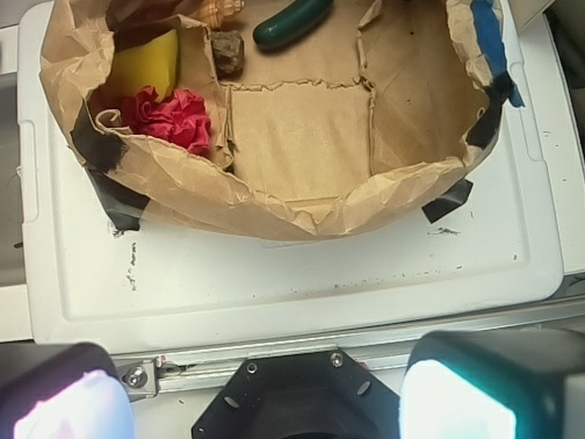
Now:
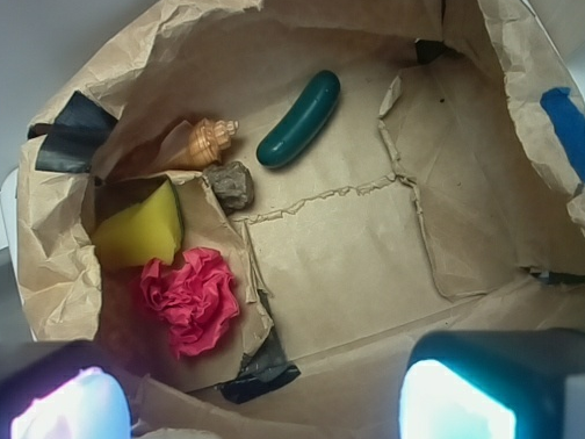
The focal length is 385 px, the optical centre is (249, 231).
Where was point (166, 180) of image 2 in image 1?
[174, 27]
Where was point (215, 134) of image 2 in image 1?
[223, 5]
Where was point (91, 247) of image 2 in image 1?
[110, 33]
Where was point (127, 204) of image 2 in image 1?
[135, 44]
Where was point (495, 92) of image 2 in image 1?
hidden
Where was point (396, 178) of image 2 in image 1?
[360, 81]
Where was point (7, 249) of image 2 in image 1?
[15, 73]
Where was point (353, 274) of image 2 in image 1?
[307, 148]
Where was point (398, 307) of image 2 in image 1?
[337, 182]
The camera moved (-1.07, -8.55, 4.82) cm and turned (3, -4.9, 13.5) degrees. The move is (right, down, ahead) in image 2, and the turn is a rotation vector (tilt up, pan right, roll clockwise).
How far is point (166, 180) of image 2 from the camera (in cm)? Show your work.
Match in image 1: (174, 27)
Lens distortion: small
With the camera's turn undone = (174, 27) rotated by (-3, 4.9, -13.5) degrees = (168, 73)
Disparity in y = 73 - 180 = -107 px
Pixels from centre = 73 - 231 = -158 px
Depth = (focal length * move down - pixels from centre * move ahead) / disparity = (385 * (-8.55) - (-158) * 4.82) / (-107) = (-3291.75 - (-761.56)) / (-107) = -2530.19 / (-107) = 23.6 cm
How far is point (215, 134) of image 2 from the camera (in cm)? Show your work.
Match in image 1: (223, 5)
Lens distortion: too large to triangulate
Depth by eye ~ 23.9 cm
